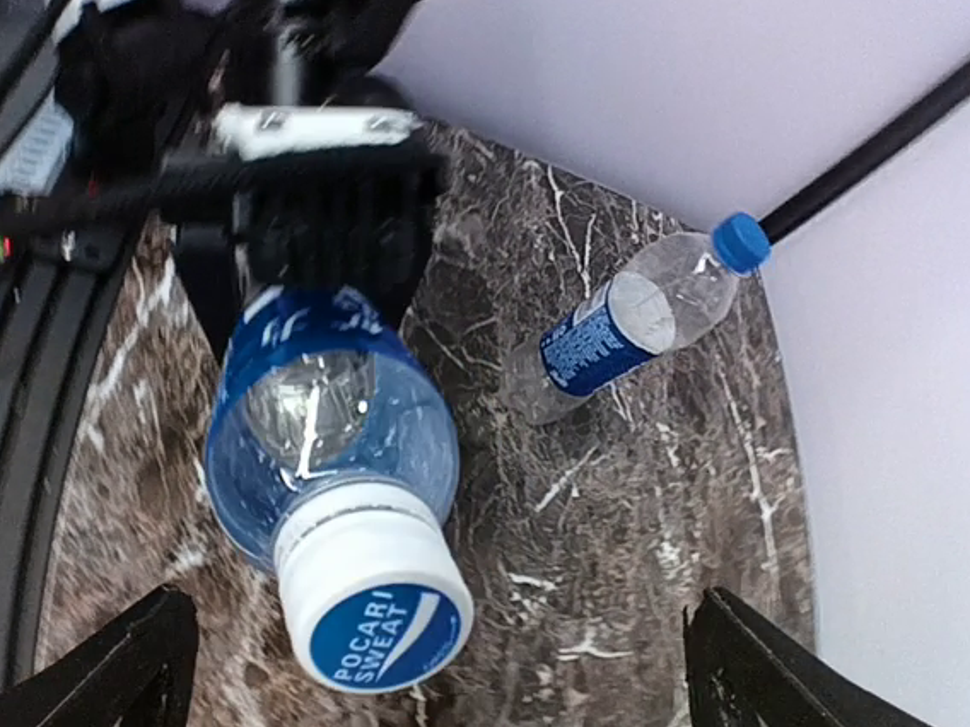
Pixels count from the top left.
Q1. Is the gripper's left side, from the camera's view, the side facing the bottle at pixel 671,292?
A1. no

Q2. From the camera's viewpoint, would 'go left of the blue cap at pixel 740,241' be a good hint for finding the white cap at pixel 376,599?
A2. yes

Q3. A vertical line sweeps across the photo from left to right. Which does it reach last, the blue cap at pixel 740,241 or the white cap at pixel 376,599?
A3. the blue cap

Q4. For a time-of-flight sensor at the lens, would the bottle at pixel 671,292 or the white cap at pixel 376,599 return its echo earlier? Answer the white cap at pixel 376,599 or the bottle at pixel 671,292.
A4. the white cap

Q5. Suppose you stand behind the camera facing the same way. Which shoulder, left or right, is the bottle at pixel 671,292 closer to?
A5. right

